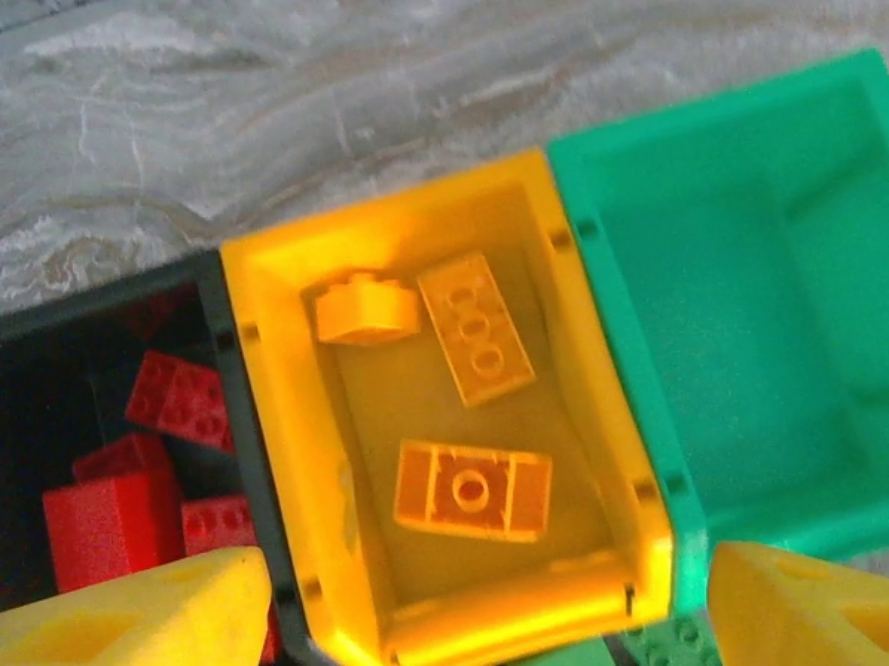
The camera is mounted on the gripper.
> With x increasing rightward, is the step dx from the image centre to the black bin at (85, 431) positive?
no
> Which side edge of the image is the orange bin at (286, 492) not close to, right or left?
right
